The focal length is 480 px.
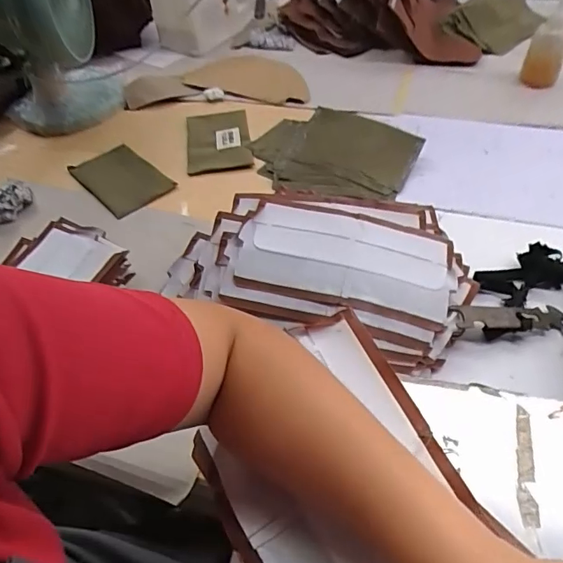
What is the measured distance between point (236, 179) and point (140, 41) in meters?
0.659

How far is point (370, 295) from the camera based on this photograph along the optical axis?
0.514m

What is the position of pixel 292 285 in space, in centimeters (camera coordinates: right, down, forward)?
(1.2, 0.4, 52.7)

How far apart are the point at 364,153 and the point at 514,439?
525 mm

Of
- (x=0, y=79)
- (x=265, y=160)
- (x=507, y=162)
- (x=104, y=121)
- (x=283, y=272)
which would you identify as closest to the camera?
(x=283, y=272)

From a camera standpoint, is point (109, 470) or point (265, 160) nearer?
point (109, 470)

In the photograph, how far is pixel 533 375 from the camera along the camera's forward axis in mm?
508

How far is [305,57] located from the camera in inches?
44.68

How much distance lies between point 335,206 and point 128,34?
922 millimetres

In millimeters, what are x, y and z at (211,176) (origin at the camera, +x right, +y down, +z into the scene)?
(-119, -178, 815)

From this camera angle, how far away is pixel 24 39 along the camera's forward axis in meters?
0.834

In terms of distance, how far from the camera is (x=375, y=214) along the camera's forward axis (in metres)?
0.585

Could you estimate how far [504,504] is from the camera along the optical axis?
30.2 centimetres

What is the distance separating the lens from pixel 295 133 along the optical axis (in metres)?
0.862

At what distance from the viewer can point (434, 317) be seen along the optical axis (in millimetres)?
507

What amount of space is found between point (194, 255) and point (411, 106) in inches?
25.22

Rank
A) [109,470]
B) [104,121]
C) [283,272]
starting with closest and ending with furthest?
[109,470], [283,272], [104,121]

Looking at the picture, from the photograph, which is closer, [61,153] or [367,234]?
[367,234]

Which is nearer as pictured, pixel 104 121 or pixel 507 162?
pixel 507 162

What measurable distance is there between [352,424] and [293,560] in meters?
0.089

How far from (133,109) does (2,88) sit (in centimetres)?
31.6

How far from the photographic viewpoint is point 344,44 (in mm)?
1157

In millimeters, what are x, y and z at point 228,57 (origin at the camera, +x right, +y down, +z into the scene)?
(-125, -527, 1133)
